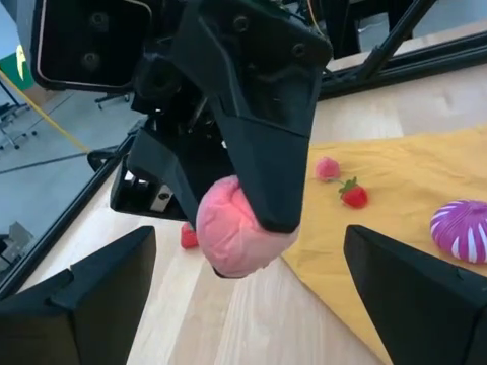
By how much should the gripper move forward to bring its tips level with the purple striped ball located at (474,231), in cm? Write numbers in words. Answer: Thirteen centimetres
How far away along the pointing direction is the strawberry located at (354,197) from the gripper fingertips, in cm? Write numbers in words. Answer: Twenty-three centimetres
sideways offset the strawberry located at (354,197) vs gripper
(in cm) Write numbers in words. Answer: Right: thirteen centimetres
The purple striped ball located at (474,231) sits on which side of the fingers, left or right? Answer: Right
